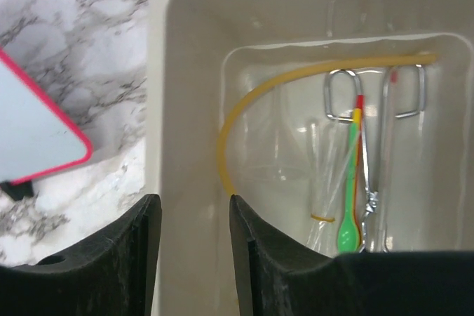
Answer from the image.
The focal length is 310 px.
> If a wipe transition reveals the image starting from the right edge, is the gripper revealed before or after the tubing at pixel (423, 59)?
after
> Suppose the tubing at pixel (423, 59) were carried across to the other side of the gripper. Would the gripper then be to the left of it, as the camera sees it?
no
